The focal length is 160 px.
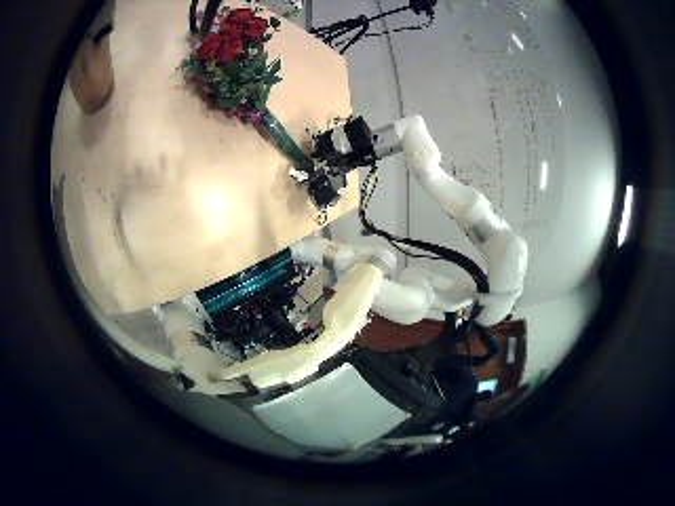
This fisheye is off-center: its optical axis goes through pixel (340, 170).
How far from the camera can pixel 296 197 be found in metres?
0.469

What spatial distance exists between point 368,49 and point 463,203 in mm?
1362

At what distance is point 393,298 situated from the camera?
0.790 feet

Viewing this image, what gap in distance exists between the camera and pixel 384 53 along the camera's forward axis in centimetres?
104.4

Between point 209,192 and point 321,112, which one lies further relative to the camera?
point 321,112

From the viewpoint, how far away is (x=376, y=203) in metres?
1.258

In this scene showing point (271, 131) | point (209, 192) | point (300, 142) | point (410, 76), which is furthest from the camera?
point (410, 76)

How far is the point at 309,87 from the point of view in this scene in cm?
51.8

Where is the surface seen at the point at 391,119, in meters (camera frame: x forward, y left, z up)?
(1.111, -0.378, 0.382)

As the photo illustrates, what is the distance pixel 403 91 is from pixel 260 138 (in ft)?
3.442

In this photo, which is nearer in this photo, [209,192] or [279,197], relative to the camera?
[209,192]

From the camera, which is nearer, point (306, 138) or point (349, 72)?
point (306, 138)

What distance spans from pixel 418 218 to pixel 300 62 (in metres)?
1.193

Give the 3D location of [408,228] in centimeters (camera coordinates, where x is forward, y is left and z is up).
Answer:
(113.9, -52.9, -44.7)

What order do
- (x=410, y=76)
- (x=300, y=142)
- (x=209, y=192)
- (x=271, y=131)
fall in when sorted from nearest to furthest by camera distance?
(x=209, y=192)
(x=271, y=131)
(x=300, y=142)
(x=410, y=76)

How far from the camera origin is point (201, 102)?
24.8cm

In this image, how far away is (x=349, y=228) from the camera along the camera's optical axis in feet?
4.677

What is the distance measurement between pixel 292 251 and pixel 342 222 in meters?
1.012

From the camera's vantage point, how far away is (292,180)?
0.459m

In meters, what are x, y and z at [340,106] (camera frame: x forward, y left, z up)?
(0.685, -0.004, 0.290)

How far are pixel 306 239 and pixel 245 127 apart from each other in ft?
1.282

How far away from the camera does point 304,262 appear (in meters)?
0.474

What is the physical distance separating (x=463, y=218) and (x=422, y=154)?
15.1cm
